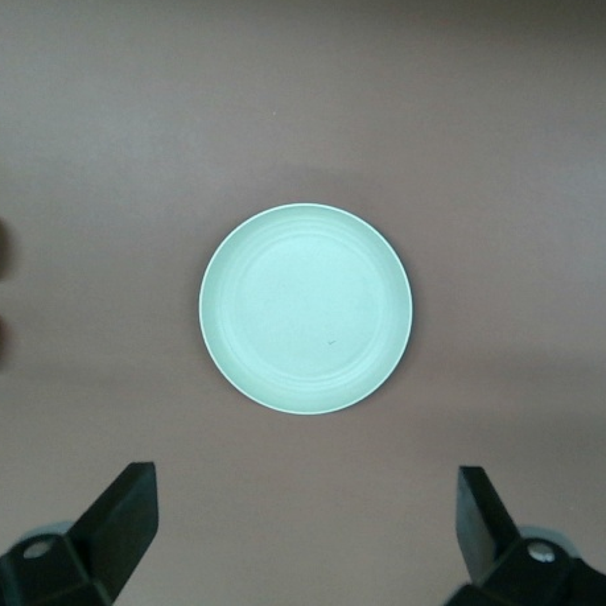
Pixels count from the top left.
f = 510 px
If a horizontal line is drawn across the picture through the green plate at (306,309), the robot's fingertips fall below it.
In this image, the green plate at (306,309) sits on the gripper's left.
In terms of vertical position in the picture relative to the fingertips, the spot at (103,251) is further up.
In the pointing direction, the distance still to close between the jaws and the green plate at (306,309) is 39.7 cm.
